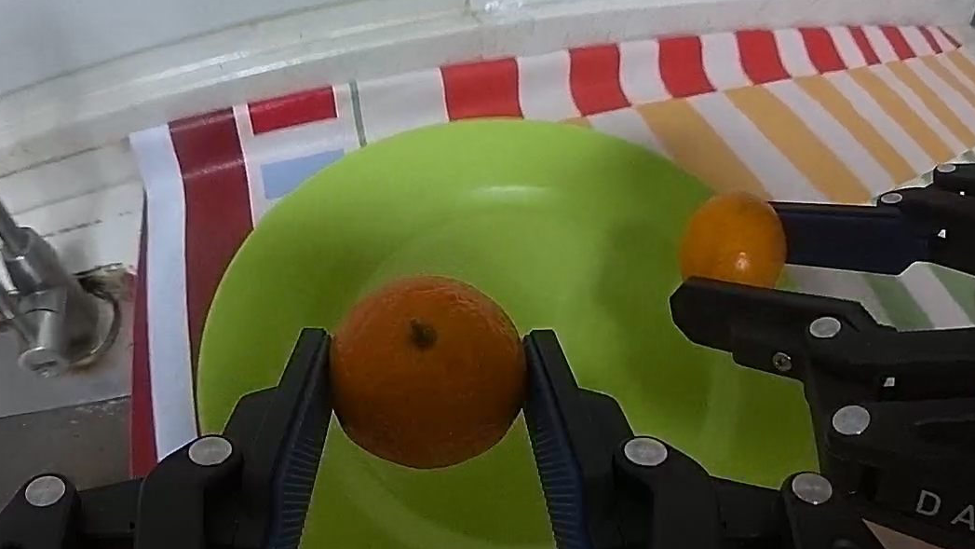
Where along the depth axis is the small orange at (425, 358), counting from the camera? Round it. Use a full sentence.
The depth of the small orange at (425, 358) is 4 inches.
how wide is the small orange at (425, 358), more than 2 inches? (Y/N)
N
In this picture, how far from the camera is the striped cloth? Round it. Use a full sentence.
Along the camera's viewing axis, the striped cloth is 12 inches out.
